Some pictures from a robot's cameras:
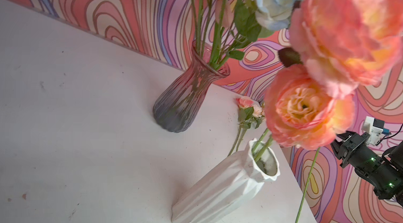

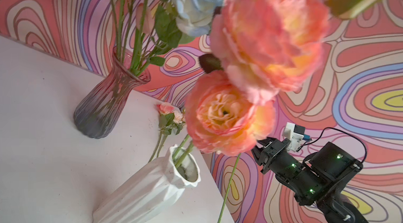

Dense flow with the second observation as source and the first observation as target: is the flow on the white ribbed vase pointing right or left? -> right
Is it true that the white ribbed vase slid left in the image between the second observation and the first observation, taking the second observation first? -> no
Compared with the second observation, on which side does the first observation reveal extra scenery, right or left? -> left
